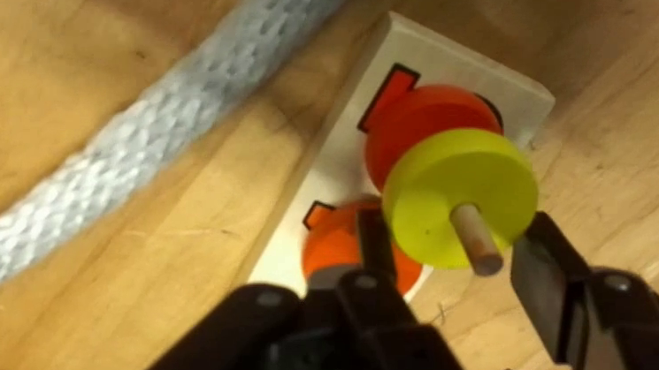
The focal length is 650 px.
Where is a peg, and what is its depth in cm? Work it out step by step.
Position in the image: (475, 240)
Endpoints: (461, 205), (493, 275)
Apparent span = √((493 − 461)² + (275 − 205)²) = 77 px
Actual span ≈ 1.8 cm
Depth = focal length × actual span / apparent span = 650 × 1.8 / 77 = 15.2 cm
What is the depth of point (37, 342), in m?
0.22
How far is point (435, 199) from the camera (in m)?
0.15
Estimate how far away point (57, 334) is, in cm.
22.1
